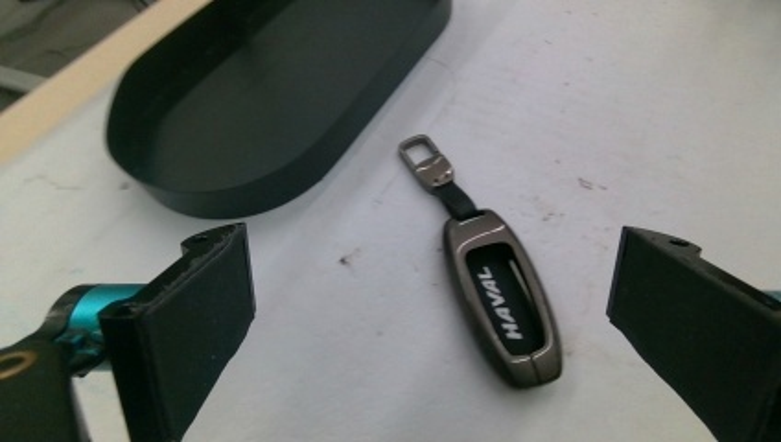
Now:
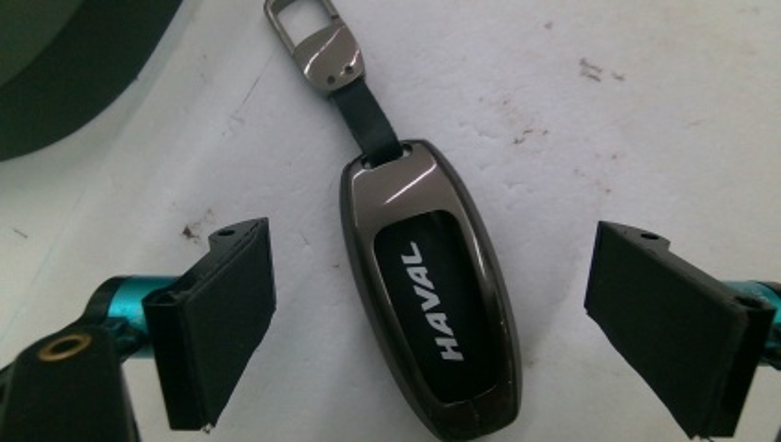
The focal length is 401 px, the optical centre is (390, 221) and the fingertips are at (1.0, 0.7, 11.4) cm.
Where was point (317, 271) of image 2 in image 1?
[423, 287]
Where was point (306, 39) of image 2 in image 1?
[421, 161]
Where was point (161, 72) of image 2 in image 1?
[336, 177]
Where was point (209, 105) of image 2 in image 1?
[361, 194]
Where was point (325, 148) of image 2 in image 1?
[429, 218]
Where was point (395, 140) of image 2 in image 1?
[474, 208]
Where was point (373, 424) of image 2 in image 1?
[459, 394]
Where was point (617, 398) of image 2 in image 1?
[636, 382]
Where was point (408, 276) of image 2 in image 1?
[482, 286]
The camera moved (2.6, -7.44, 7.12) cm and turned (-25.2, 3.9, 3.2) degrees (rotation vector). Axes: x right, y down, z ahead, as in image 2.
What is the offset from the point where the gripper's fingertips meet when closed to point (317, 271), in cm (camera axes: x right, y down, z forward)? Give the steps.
Match in image 1: (423, 287)
Lens distortion: small
Corrected for the turn = (423, 287) rotated by (25.2, -3.9, -3.2) degrees = (394, 106)
Shift in y = 106 - 271 = -165 px
Pixels from centre = 106 - 221 = -115 px
Depth = (focal length * move down - pixels from centre * move ahead) / shift = (401 * (-7.44) - (-115) * 7.12) / (-165) = (-2983.44 - (-818.8)) / (-165) = -2164.64 / (-165) = 13.1 cm
Right of the camera = (x - centre x) * depth / focal length = (317 - 390) * 13.1 / 401 = -2.4 cm
Down from the camera = (y - centre y) * depth / focal length = (271 - 221) * 13.1 / 401 = 1.6 cm
Offset = (right, down, depth) - fingertips = (-2.4, 1.6, 13.1) - (1.0, 0.7, 11.4) = (-3.4, 0.9, 1.7) cm
If I closed now, would that point be between the fingertips? maybe
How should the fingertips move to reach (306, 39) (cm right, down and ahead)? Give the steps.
Match in image 1: (421, 161)
Lens distortion: small
Corrected for the turn = (421, 161) rotated by (25.2, -3.9, -3.2) degrees = (387, -47)
Shift in y = -47 - 39 = -86 px
Pixels from centre = -47 - 221 = -268 px
Depth = (focal length * move down - pixels from centre * move ahead) / shift = (401 * (-7.44) - (-268) * 7.12) / (-86) = (-2983.44 - (-1908.16)) / (-86) = -1075.28 / (-86) = 12.5 cm
Right of the camera = (x - centre x) * depth / focal length = (306 - 390) * 12.5 / 401 = -2.6 cm
Down from the camera = (y - centre y) * depth / focal length = (39 - 221) * 12.5 / 401 = -5.7 cm
Offset = (right, down, depth) - fingertips = (-2.6, -5.7, 12.5) - (1.0, 0.7, 11.4) = (-3.6, -6.4, 1.1) cm
If I closed now, would that point be between the fingertips? no
